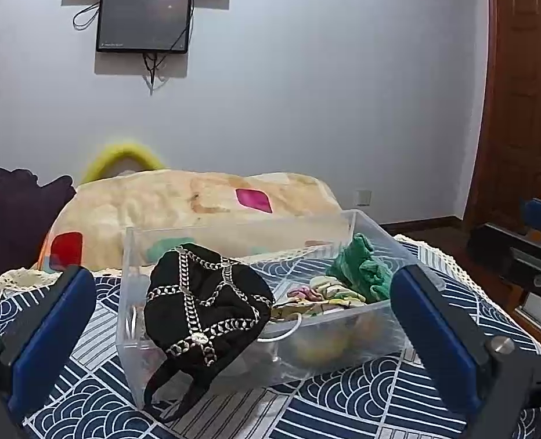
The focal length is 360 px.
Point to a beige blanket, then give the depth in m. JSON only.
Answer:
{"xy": [198, 203], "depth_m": 0.794}

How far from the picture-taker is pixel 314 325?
0.778 ft

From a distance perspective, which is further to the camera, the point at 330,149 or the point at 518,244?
the point at 330,149

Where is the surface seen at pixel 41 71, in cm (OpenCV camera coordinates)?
(-99.2, -61.5, 121.4)

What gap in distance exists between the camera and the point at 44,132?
1326mm

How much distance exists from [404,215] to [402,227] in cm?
8.0

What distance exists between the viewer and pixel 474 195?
216.3cm

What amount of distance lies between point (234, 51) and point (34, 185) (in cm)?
106.6

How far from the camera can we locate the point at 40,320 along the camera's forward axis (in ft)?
0.250

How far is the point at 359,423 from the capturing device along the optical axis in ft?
0.749

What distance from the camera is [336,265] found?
315 mm

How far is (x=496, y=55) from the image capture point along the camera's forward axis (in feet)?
5.906

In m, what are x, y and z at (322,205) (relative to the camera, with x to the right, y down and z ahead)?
(0.138, -0.037, 0.945)

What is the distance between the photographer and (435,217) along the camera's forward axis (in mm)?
2310

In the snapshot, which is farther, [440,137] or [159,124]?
[440,137]

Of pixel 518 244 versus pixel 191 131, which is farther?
pixel 191 131

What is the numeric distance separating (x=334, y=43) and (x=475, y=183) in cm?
137.6

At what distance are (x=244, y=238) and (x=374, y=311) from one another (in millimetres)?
171

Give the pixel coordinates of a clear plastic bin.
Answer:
(365,330)
